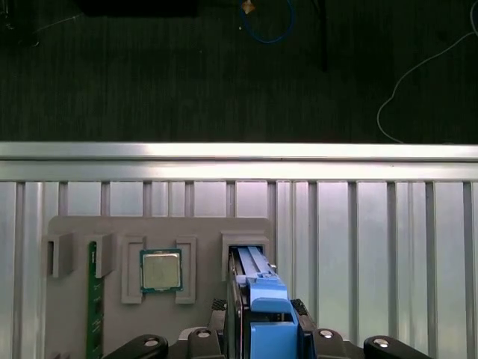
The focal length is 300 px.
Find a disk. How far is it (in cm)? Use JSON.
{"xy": [254, 265], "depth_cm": 18.1}
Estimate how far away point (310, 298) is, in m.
0.284
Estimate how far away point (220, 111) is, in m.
1.072
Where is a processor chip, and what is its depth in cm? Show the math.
Pixel: (161, 270)
Opposite edges: (160, 250), (162, 291)
Size in pixels = sqrt((162 - 160)**2 + (291 - 250)**2) = 41 px
True size ~ 3.6 cm
Distance = focal length * true size / size in pixels = 300 * 3.6 / 41 = 26.3 cm
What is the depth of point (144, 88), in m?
1.061
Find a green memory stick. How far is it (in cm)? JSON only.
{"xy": [92, 298], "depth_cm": 24.7}
